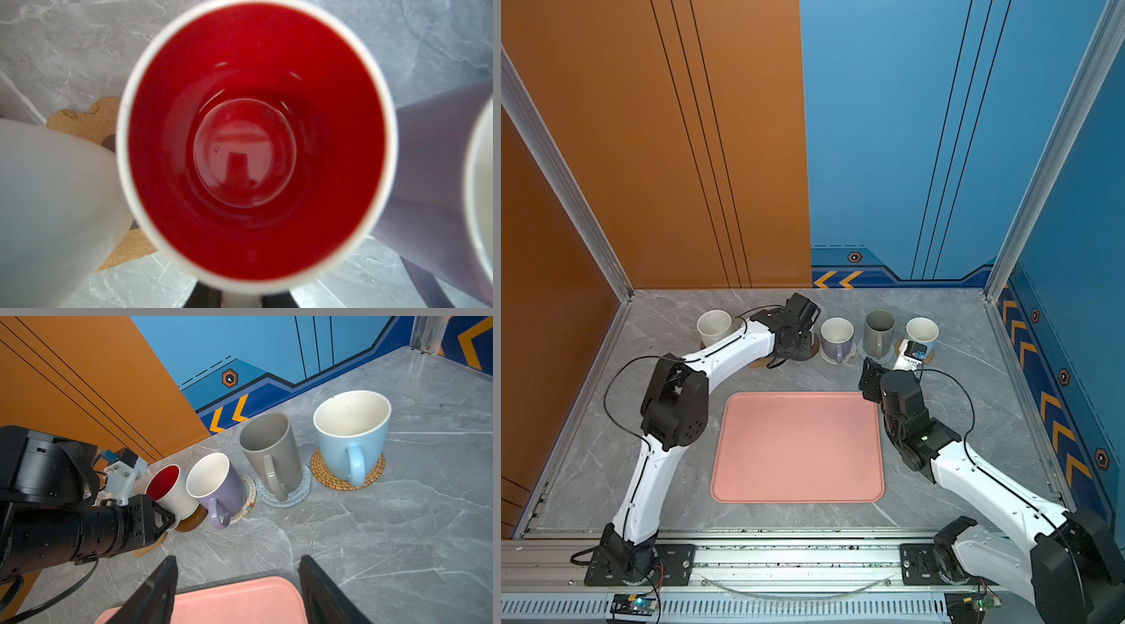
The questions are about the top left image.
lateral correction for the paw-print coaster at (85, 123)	Left
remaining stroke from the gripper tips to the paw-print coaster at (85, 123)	7.1 centimeters
